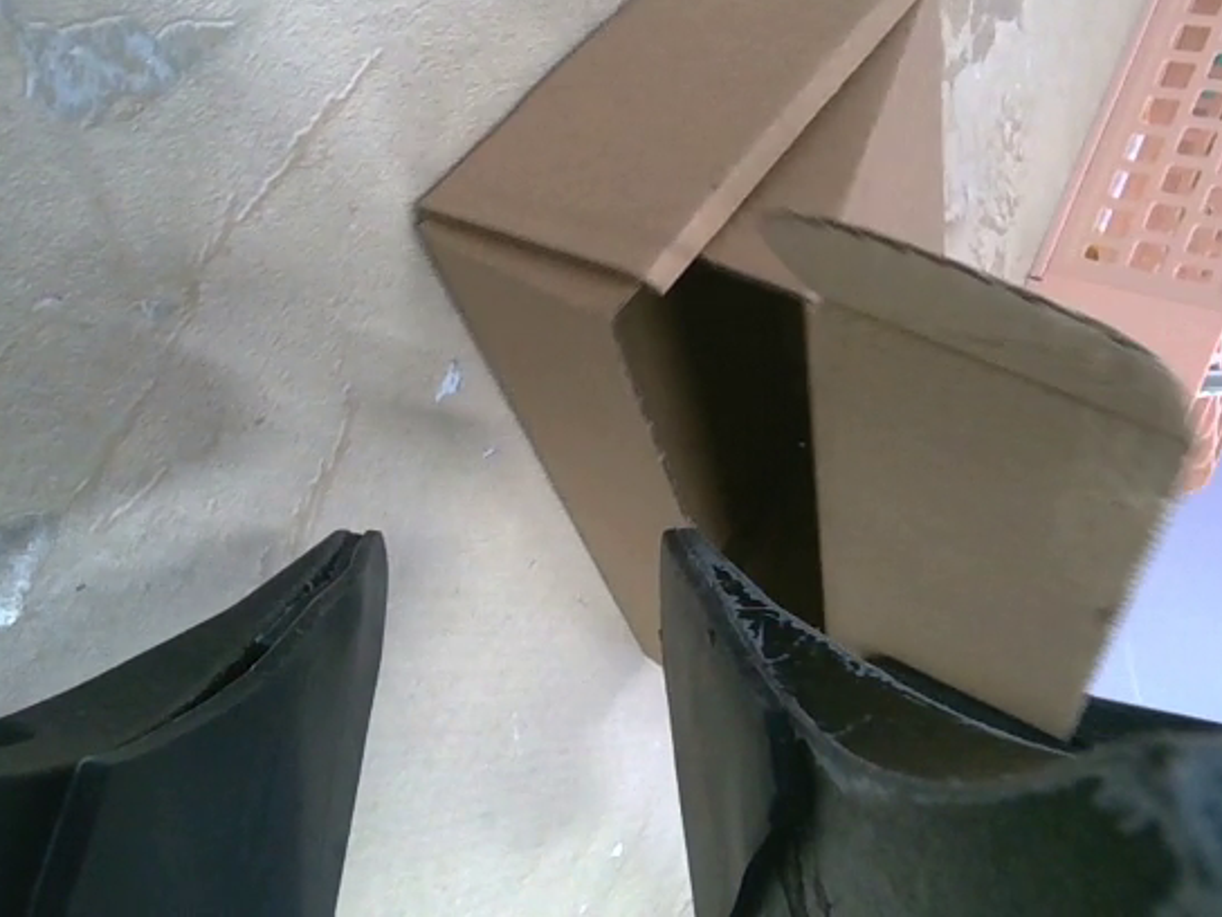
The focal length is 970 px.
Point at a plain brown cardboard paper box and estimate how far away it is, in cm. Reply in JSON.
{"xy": [901, 466], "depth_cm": 13.9}
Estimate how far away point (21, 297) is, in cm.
12.5
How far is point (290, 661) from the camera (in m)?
0.093
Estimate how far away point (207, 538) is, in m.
0.159
